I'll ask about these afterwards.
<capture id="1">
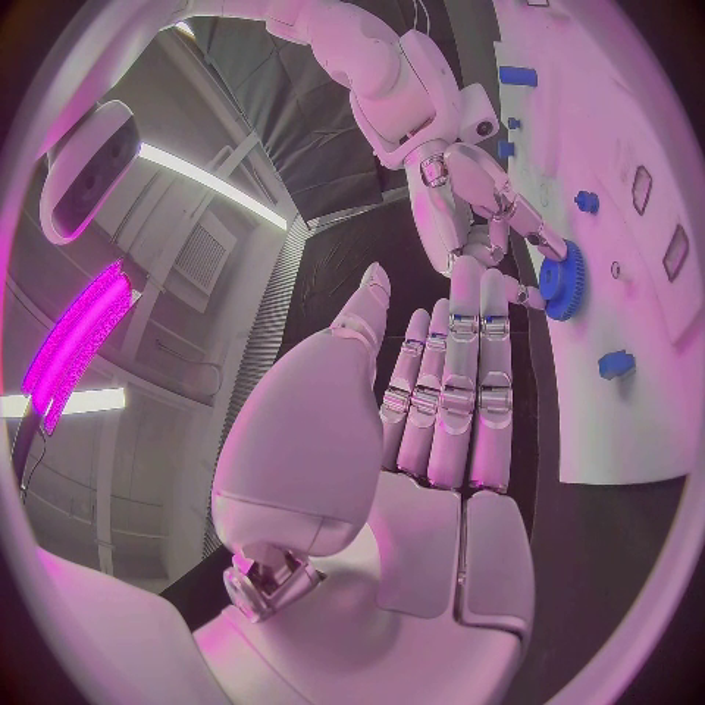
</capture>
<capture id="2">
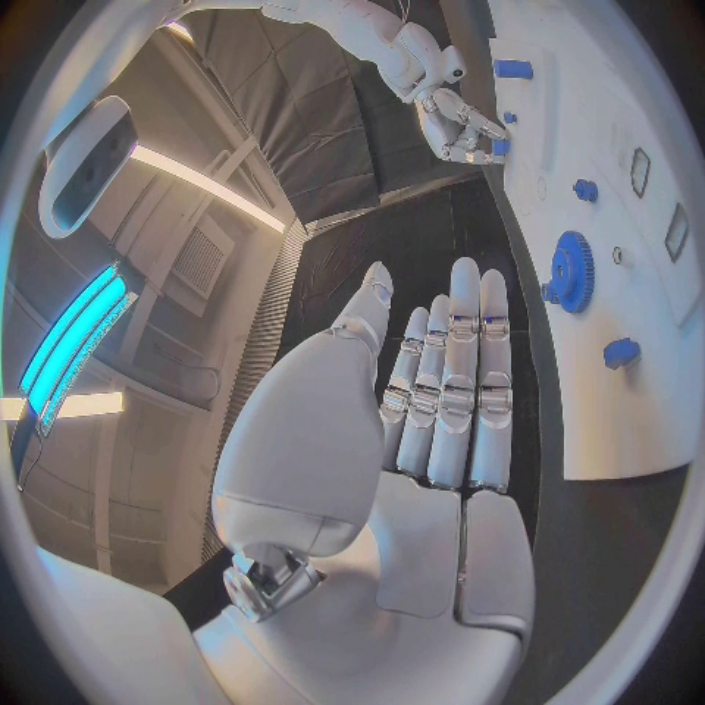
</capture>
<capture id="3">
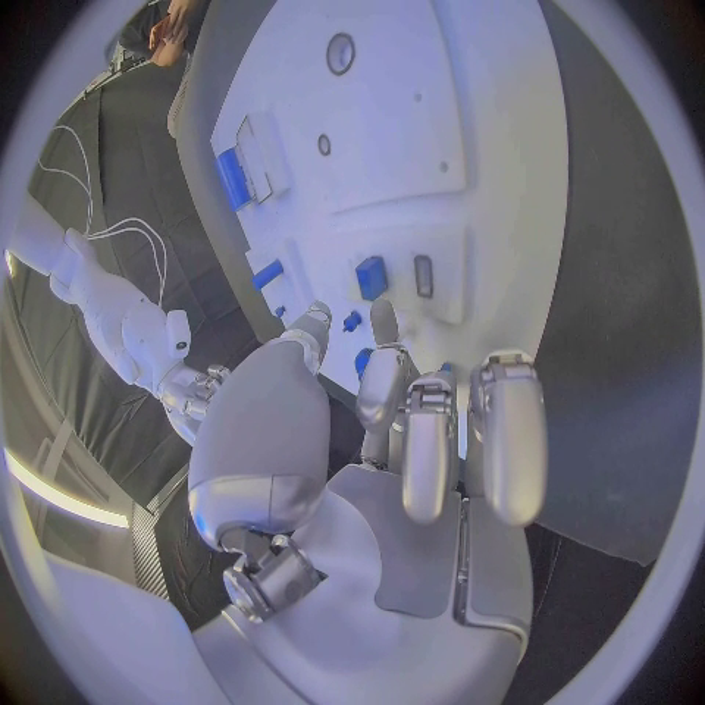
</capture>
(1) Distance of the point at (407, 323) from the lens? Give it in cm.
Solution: 16.3 centimeters
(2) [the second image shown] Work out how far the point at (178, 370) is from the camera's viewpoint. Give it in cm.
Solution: 147.3 centimeters
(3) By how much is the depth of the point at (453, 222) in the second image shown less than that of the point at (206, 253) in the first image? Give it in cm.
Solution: 80.5 centimeters
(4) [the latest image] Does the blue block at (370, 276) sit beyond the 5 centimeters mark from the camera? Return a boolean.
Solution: true
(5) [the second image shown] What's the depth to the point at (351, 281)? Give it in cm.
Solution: 106.5 centimeters
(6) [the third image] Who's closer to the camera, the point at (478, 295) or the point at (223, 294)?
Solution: the point at (478, 295)
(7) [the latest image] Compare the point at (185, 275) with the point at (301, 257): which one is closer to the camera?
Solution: the point at (301, 257)
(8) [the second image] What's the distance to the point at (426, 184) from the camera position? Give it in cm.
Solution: 103.4 centimeters
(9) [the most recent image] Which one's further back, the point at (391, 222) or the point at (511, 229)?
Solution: the point at (391, 222)
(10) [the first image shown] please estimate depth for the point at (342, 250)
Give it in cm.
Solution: 120.7 centimeters
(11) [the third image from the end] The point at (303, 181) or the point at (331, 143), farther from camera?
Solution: the point at (303, 181)
